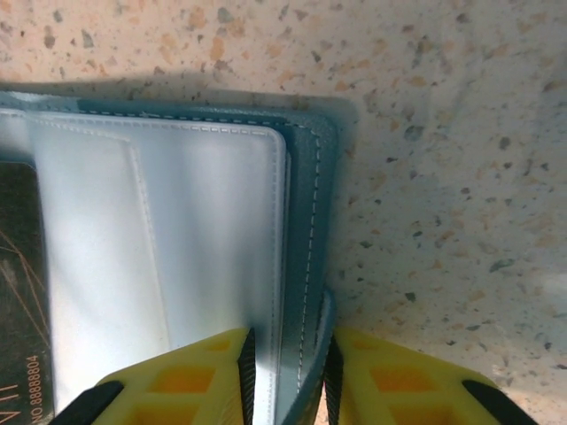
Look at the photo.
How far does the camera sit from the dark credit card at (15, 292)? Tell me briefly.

3.7 inches, roughly.

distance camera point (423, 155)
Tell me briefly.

Roughly 2.9 inches from the viewpoint.

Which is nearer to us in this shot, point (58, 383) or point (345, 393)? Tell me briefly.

That's point (345, 393).

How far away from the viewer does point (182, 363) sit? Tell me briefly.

I'd say 2.8 inches.

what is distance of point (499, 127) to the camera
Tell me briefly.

About 2.7 inches.

